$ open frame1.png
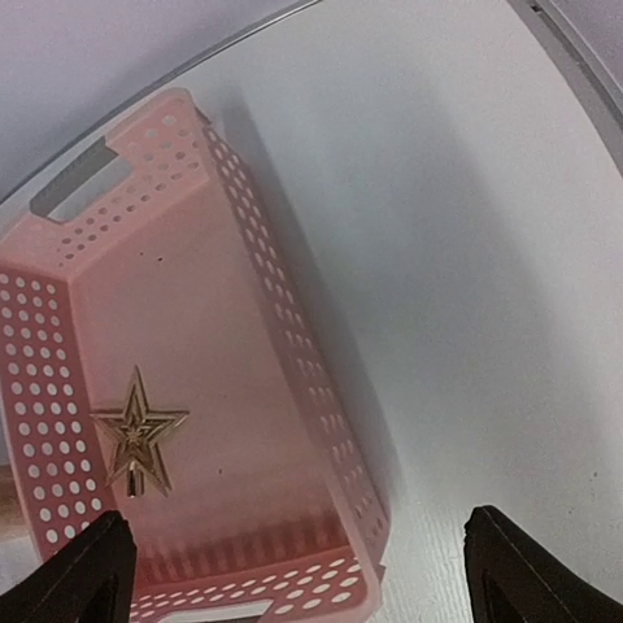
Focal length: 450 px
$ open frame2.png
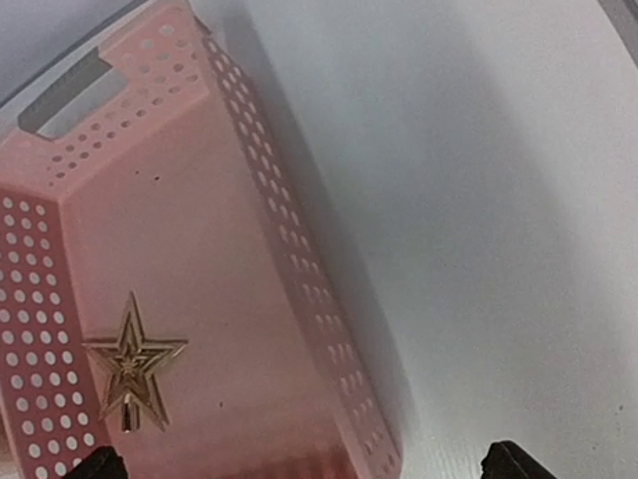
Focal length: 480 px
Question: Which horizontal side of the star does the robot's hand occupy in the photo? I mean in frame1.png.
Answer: Right

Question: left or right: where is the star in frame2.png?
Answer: Left

